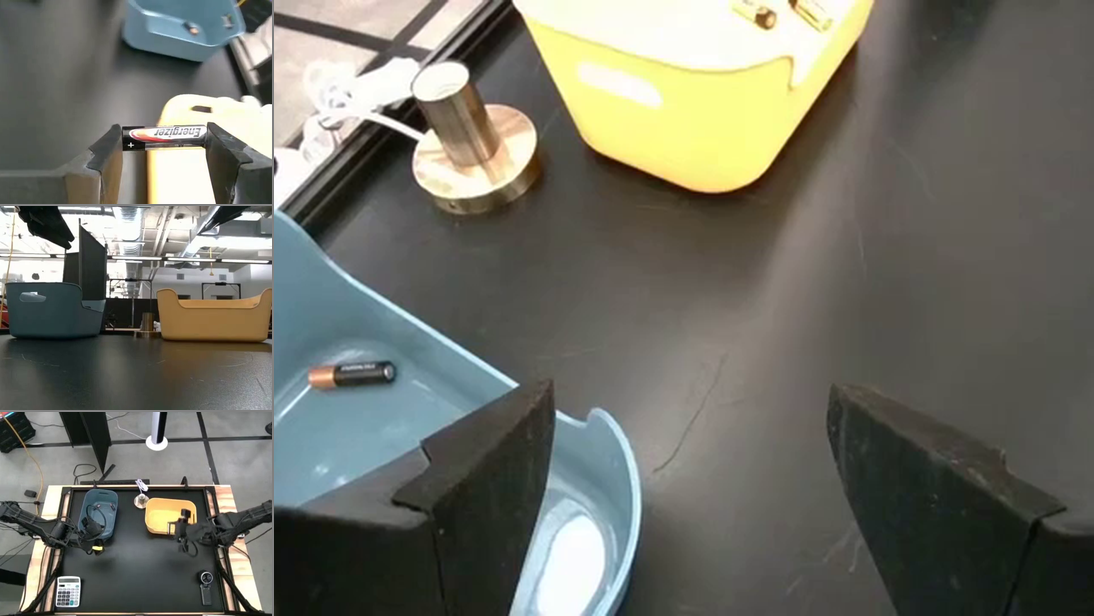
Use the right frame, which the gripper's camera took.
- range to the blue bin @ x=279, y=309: 314 mm
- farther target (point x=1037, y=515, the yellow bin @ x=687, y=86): the yellow bin @ x=687, y=86
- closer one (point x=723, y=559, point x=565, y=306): point x=723, y=559
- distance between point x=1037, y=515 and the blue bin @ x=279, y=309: 380 mm
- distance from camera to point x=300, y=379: 343 mm
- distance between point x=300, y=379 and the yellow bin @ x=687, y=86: 313 mm
